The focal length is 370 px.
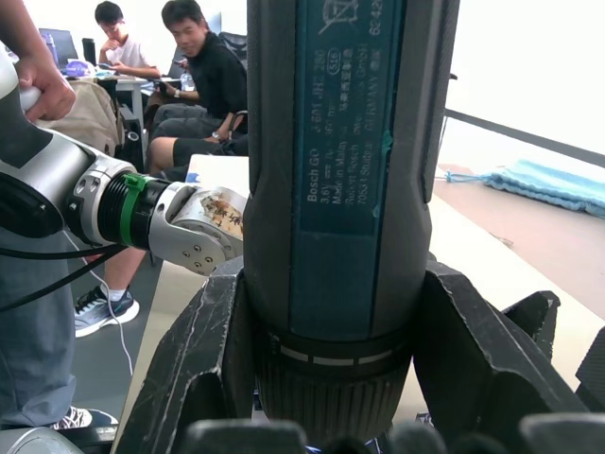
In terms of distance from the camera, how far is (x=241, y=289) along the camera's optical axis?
76 mm

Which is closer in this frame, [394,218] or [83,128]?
[394,218]

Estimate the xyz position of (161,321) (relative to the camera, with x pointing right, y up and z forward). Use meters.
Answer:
(-0.103, -0.070, 0.270)

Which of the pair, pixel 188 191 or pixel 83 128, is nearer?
pixel 188 191

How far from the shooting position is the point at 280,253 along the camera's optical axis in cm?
6.7

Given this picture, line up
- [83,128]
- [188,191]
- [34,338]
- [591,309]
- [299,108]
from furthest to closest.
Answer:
[83,128] → [34,338] → [591,309] → [188,191] → [299,108]

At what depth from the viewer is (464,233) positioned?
1.519 ft

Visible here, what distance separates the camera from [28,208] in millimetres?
239

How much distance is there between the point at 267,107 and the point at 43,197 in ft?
0.799

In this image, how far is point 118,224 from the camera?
258mm

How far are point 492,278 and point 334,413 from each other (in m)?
0.339

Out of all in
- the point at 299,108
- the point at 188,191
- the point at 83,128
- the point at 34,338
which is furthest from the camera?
the point at 83,128

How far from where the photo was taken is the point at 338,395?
76 millimetres

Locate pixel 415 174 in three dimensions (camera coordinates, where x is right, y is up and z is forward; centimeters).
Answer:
(1.9, 0.8, 6.3)

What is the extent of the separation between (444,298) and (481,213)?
52.6 centimetres

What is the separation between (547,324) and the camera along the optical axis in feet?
0.352

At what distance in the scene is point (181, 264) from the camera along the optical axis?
0.269 m

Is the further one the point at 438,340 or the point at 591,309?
the point at 591,309

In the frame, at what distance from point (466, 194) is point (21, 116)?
0.588 meters

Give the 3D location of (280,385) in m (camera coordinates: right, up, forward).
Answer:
(-0.005, -0.035, 0.080)

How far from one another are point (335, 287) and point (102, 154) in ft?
0.904

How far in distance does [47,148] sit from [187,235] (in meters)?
0.116

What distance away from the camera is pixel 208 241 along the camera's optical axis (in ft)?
0.829
